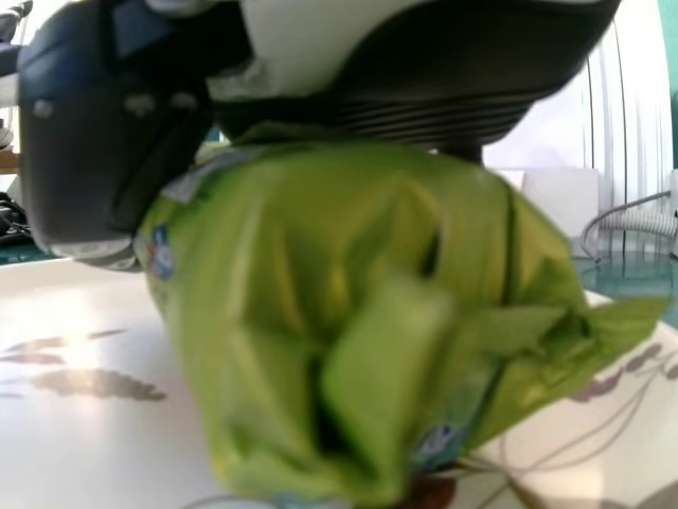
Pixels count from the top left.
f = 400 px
Q1. At what distance from the camera does the surface at (602,70) appear? Give it in inches. Roughly is fine. Digits only.
A1. 16

Q2. Tell me how far into the scene the surface at (608,159) sits, measured from the camera. Give it in inches. Roughly is fine. Digits only.
A2. 16

Q3. depth of the surface at (611,180)
Give it in inches. Roughly is fine. Digits only.
A3. 16

Q4. Could you estimate how far the surface at (606,161) is from the camera? Give it in inches. Roughly is fine. Digits only.
A4. 16

Q5. Tell me the distance from the camera to the surface at (598,120). Give it in inches. Roughly is fine. Digits only.
A5. 16

